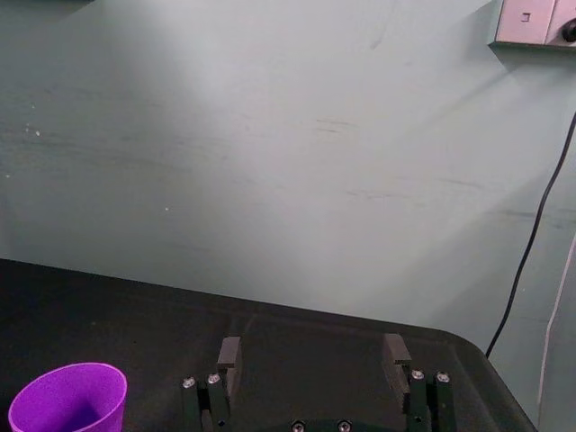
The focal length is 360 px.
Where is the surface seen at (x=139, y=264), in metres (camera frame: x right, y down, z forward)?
(-0.366, 0.118, 0.876)

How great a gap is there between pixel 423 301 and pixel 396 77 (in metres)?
0.505

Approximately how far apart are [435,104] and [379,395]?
576 mm

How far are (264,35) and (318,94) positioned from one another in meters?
0.161

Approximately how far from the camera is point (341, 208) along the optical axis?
790 mm

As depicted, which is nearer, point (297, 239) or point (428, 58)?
point (428, 58)

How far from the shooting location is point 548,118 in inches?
27.66

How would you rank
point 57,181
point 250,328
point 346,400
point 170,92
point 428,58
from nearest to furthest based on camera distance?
point 346,400 → point 250,328 → point 428,58 → point 170,92 → point 57,181

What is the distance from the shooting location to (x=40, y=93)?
799 millimetres

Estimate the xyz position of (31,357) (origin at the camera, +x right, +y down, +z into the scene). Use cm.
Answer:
(-27.1, 15.0, 37.2)

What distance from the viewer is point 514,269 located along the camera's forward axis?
788 mm

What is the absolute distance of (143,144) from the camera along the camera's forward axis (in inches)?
31.51

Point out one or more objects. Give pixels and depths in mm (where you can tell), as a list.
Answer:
- cup (67, 400)
- socket (531, 22): 643 mm

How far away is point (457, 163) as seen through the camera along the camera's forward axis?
0.743m

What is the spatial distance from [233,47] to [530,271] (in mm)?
811

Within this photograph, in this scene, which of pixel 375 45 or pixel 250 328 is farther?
pixel 375 45

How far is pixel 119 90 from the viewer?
0.779 metres

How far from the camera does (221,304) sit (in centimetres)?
51.7
